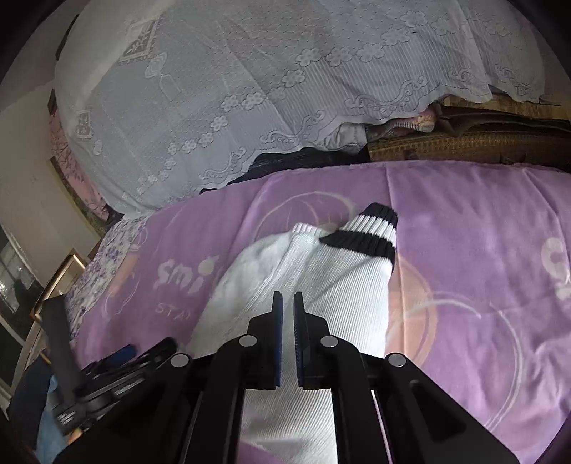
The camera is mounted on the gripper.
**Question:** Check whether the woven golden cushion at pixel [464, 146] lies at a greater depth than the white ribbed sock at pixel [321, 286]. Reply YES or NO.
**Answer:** YES

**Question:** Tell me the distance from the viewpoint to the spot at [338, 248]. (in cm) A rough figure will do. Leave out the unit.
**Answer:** 22

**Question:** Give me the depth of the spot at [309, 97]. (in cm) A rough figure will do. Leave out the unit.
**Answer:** 38

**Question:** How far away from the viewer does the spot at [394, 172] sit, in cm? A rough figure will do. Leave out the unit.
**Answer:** 29

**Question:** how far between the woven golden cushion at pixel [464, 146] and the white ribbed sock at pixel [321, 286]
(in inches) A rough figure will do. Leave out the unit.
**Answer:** 17

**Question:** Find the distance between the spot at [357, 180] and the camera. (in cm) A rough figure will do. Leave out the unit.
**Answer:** 32

